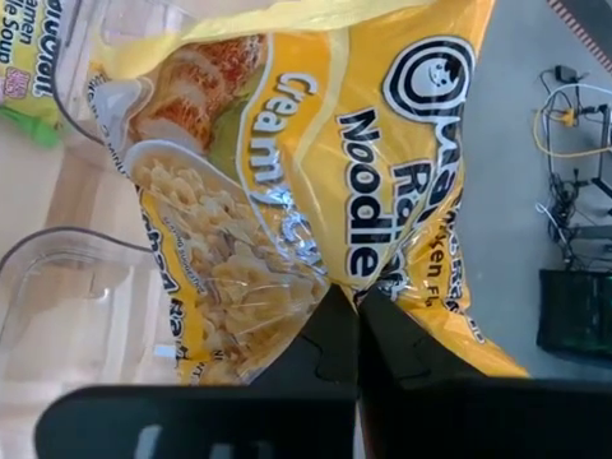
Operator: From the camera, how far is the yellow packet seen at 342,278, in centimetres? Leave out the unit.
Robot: 9.9
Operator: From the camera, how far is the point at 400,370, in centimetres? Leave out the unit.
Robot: 6.3
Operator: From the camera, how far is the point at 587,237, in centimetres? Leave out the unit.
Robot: 246.9
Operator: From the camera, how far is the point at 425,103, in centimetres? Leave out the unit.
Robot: 9.9
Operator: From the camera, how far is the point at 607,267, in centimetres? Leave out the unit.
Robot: 232.2
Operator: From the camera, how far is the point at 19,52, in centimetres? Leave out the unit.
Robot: 25.3
